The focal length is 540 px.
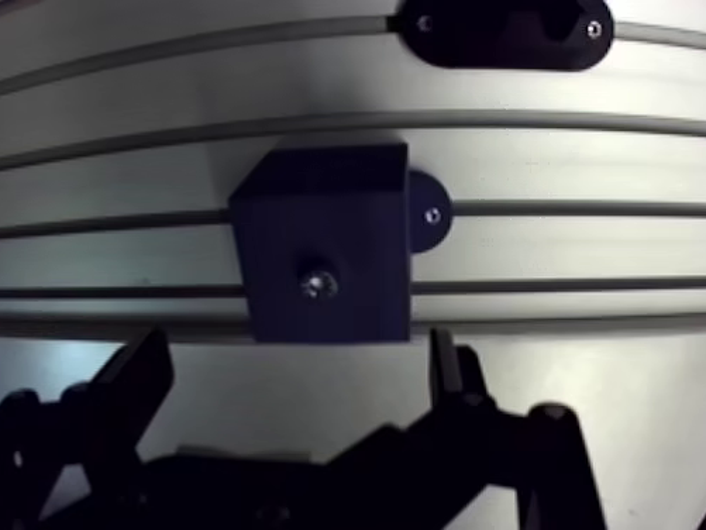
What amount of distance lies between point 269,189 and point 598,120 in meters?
0.17

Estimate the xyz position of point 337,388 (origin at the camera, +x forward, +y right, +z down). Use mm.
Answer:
(349, -11, 81)

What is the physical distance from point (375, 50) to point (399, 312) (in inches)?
5.04

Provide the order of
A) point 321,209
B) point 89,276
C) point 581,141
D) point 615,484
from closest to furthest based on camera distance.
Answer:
point 321,209 < point 581,141 < point 89,276 < point 615,484

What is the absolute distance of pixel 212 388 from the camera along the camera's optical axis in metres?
0.36

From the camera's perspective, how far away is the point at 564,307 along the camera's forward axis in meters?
0.31

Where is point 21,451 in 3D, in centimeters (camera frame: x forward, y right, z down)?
(11.9, -9.0, 4.9)

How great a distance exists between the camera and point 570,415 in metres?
0.11

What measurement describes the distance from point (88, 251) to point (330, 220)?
0.20 metres

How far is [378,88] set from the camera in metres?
0.26

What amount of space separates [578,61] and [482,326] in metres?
0.17

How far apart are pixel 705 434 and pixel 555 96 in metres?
0.29

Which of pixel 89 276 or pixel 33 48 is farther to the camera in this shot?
pixel 89 276

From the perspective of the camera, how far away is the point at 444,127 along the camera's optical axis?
26.9 centimetres

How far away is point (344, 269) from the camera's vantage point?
0.23 metres

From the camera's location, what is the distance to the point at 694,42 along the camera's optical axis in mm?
230

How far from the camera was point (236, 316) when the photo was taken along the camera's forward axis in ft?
1.12

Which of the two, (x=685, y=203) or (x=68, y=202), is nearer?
(x=685, y=203)

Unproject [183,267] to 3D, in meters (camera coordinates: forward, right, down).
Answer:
(0.324, -0.105, 0.001)

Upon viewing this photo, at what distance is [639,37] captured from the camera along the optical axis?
23.4cm

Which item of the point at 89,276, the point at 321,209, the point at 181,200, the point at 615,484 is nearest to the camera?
the point at 321,209

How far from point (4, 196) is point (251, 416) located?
0.768 ft

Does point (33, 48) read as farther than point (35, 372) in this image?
No
